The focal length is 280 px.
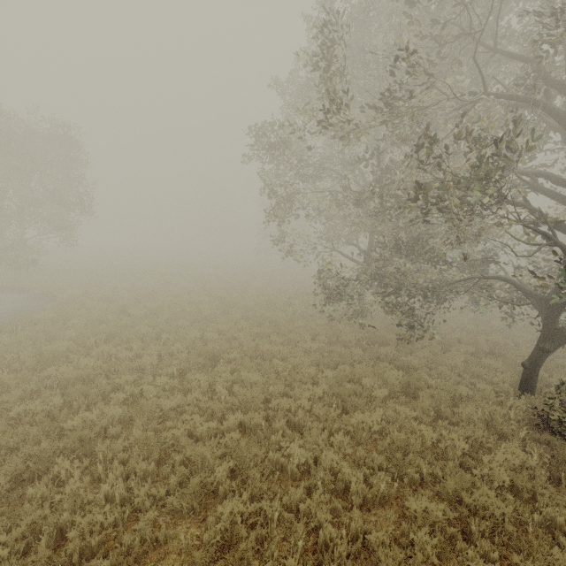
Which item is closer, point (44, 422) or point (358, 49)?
point (44, 422)

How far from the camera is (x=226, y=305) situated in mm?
17578

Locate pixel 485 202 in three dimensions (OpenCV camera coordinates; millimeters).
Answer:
(4181, -1656, 5855)

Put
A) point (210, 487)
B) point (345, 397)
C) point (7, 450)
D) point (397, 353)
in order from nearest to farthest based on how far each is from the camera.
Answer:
point (210, 487) → point (7, 450) → point (345, 397) → point (397, 353)

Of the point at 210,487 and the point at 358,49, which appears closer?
the point at 210,487

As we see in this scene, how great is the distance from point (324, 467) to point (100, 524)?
3.82m

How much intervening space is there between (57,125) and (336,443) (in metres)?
26.8

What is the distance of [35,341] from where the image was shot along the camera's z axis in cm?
1011

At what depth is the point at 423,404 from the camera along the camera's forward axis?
796cm

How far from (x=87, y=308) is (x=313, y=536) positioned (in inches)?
607

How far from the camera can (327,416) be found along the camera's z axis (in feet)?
22.8

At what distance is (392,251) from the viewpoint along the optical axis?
1185 centimetres

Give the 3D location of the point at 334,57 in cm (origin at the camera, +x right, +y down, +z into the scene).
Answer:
(142, -622, 779)

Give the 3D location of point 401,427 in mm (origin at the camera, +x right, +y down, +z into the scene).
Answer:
(2927, 3585, 7016)

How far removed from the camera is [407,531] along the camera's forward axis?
4539 millimetres

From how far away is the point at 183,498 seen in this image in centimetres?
466

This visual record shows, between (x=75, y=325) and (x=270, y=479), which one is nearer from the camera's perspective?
(x=270, y=479)

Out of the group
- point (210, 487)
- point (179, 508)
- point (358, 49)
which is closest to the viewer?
point (179, 508)

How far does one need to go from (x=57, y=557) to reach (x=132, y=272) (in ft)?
76.6

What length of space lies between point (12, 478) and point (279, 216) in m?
12.6

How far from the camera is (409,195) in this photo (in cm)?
661

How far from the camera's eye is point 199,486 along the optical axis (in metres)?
4.84
